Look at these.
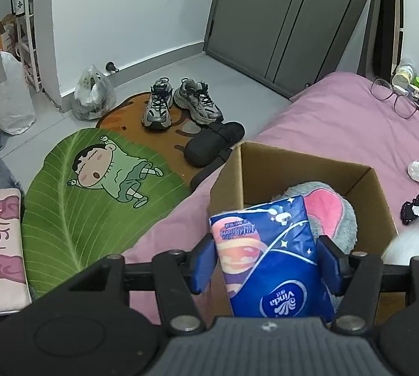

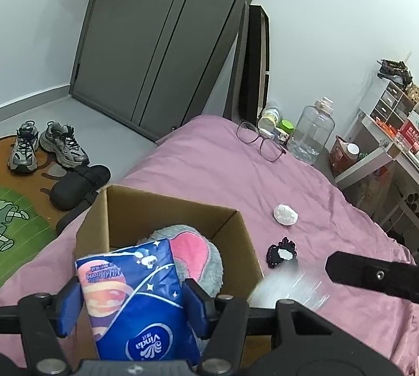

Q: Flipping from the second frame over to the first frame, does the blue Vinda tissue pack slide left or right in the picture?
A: Right
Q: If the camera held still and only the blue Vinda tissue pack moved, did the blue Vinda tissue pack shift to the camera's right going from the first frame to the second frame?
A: No
